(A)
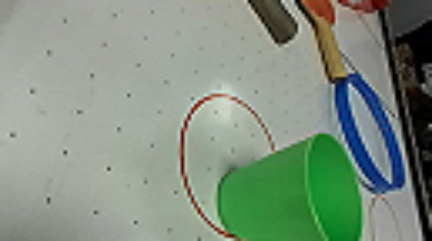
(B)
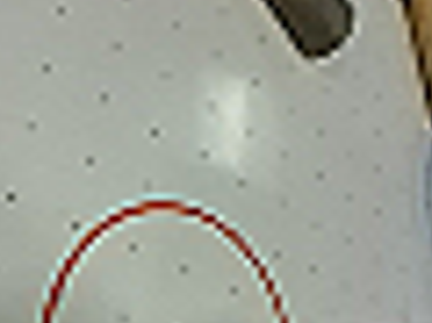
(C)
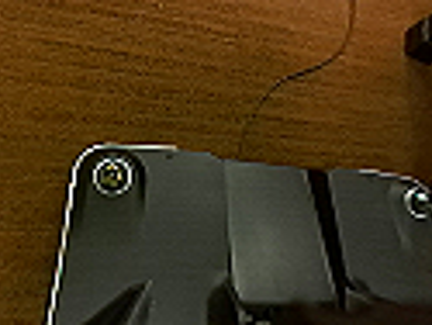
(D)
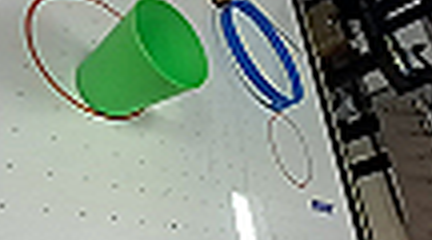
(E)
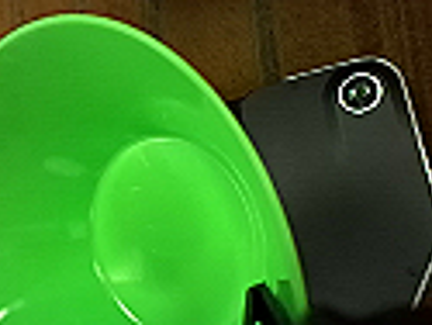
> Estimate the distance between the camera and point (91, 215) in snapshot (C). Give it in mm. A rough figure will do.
Somewhere near 415 millimetres.
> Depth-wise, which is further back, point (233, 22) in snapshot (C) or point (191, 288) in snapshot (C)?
The farther one is point (233, 22) in snapshot (C).
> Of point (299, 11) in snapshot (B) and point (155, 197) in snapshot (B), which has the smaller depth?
Going with point (155, 197) in snapshot (B).
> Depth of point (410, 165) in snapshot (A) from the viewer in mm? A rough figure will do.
Roughly 651 millimetres.
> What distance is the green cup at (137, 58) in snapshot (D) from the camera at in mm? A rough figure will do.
Roughly 258 millimetres.
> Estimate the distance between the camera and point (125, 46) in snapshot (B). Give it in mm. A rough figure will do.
About 263 millimetres.
